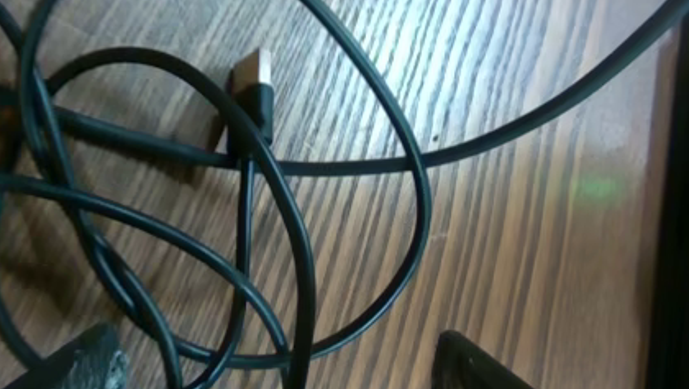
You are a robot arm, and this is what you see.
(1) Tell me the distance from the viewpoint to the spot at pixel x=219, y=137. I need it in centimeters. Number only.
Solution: 14.5
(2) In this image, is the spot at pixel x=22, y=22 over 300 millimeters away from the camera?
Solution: No.
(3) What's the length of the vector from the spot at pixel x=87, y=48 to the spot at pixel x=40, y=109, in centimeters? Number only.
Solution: 2.4
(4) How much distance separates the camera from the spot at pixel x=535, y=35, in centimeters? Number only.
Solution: 24.3
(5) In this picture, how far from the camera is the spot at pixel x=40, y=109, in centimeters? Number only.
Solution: 10.8
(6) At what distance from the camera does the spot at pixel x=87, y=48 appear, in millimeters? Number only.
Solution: 124
